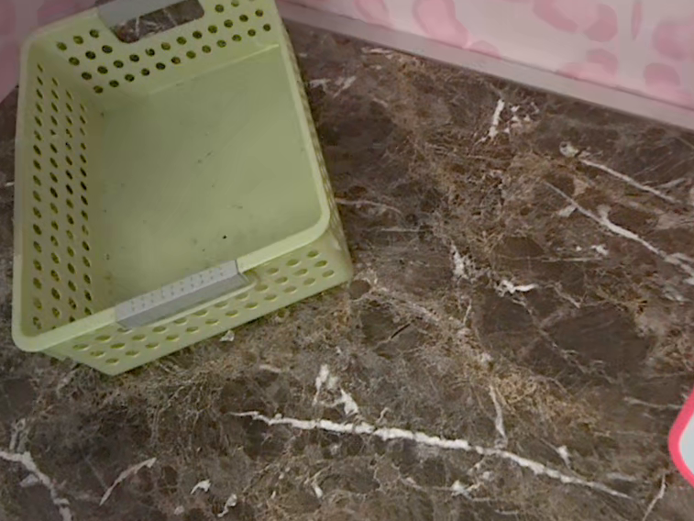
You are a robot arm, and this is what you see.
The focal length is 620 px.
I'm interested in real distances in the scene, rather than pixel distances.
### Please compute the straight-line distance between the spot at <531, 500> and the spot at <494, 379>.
Best guess: 7.9 cm.

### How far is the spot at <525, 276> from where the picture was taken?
Estimated at 44.5 cm.

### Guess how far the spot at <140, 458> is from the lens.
Roughly 48.5 cm.

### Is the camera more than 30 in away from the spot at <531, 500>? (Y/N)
N

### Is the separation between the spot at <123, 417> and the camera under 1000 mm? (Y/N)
Y

